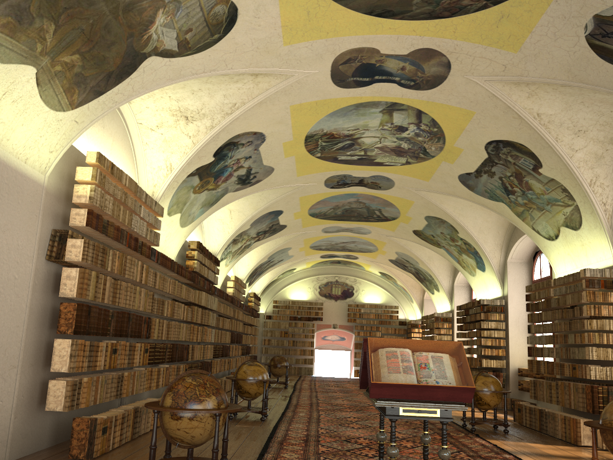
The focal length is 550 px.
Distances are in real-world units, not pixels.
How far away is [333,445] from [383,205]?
41.8 feet

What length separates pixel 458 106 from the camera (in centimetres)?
1256

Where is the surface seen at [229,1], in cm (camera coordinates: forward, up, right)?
(849, 349, -117)

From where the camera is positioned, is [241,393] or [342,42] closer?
[342,42]

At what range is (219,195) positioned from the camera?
16.1 meters

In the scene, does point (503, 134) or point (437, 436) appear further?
point (503, 134)

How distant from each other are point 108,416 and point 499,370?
15577 mm

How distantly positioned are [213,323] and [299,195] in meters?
5.54

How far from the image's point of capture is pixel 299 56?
35.0 feet

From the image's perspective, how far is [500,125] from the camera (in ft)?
41.6

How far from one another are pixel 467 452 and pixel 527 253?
11.5m

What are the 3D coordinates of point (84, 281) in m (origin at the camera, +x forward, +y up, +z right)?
(8.64, -0.81, -3.49)

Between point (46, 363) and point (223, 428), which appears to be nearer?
point (46, 363)

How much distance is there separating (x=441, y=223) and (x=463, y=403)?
49.3 feet

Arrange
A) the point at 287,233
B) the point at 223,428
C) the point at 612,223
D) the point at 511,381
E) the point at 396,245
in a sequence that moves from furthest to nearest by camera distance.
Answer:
the point at 396,245, the point at 287,233, the point at 511,381, the point at 612,223, the point at 223,428

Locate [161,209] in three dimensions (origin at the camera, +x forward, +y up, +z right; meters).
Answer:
(12.57, 0.47, -3.31)

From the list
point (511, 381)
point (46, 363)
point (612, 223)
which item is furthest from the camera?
point (511, 381)

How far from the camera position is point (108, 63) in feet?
26.9

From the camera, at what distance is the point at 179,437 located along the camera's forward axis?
6.95m

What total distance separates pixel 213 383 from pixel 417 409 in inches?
105

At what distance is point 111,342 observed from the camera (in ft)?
33.7

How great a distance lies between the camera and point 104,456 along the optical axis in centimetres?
848

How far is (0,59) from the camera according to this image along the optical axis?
6571 millimetres
